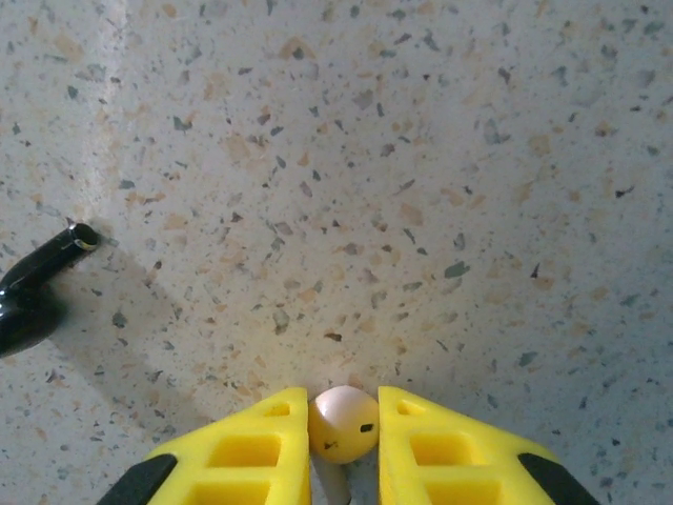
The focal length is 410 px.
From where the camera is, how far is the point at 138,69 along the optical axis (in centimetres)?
7.5

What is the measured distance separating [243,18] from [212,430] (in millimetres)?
72

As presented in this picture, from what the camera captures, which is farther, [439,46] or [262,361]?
[262,361]

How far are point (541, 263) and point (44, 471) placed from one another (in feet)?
0.431

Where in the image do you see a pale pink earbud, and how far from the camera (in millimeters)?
(344, 426), 84 millimeters

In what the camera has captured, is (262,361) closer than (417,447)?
No

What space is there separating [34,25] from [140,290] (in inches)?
2.08

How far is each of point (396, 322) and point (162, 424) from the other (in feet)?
0.205

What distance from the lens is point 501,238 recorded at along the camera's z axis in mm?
82

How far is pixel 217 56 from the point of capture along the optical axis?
0.074m

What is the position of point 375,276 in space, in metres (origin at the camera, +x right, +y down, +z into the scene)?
(0.008, 0.004, 0.085)

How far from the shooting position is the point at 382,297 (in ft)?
0.284

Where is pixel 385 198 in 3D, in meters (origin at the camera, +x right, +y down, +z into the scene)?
(0.009, -0.011, 0.080)

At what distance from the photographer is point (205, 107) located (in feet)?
0.252

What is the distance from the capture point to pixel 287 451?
64 millimetres

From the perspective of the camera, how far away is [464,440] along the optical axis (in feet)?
0.227

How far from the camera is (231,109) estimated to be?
77mm
